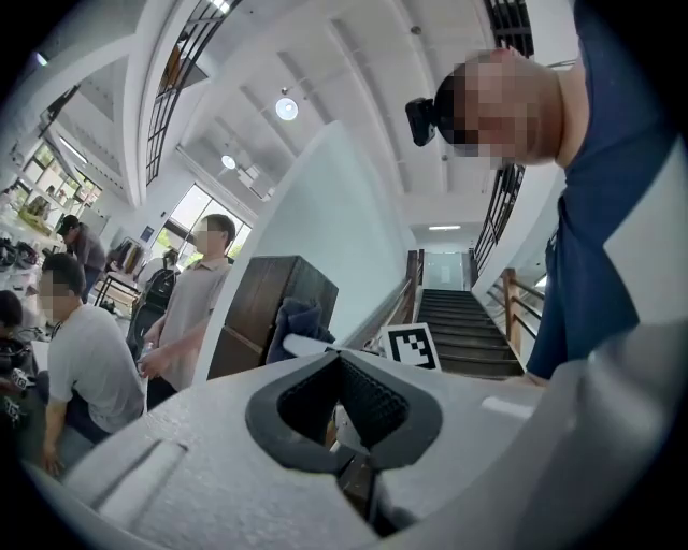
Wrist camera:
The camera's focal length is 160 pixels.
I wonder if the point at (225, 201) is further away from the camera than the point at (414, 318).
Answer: Yes
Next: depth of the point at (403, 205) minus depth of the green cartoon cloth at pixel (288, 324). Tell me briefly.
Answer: I can't see the green cartoon cloth here.
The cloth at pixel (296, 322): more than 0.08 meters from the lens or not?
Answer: Yes
